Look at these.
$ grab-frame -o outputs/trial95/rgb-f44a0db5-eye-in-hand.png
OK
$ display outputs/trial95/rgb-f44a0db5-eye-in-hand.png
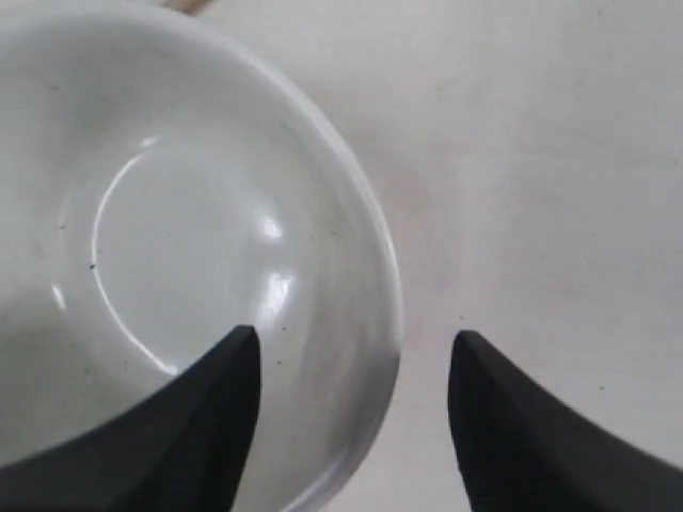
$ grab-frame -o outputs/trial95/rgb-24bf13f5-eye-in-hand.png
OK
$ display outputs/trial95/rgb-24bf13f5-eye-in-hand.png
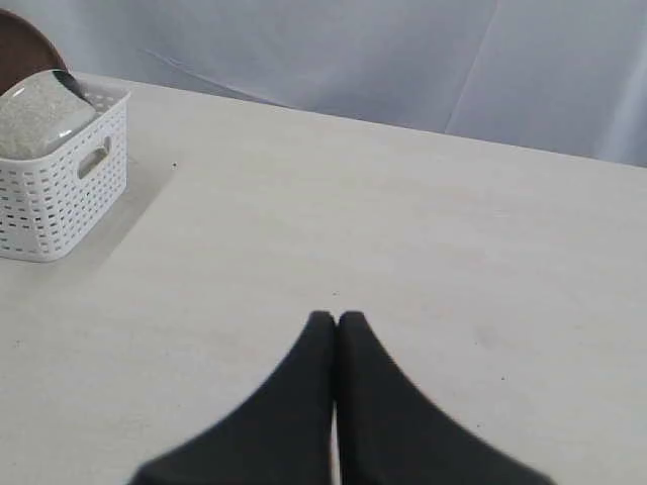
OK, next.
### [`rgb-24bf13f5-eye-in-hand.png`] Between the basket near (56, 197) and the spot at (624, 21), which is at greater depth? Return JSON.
{"estimate": "spot at (624, 21)"}

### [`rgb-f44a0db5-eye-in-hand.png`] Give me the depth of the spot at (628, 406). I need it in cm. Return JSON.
{"estimate_cm": 16.0}

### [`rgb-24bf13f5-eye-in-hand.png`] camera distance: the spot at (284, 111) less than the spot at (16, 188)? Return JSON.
{"estimate": false}

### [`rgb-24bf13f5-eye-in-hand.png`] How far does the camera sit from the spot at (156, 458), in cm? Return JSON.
{"estimate_cm": 27.2}

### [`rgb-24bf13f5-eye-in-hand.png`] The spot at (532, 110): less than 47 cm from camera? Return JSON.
{"estimate": false}

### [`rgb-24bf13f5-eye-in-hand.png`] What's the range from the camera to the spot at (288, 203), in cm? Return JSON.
{"estimate_cm": 49.1}

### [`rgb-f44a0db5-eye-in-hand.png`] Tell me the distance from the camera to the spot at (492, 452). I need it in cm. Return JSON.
{"estimate_cm": 9.1}

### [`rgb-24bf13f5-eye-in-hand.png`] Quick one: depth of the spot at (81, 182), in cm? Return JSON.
{"estimate_cm": 39.6}

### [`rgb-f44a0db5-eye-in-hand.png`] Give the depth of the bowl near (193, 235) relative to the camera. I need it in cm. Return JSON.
{"estimate_cm": 16.9}

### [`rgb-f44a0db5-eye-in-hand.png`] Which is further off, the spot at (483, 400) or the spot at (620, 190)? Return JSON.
{"estimate": "spot at (620, 190)"}

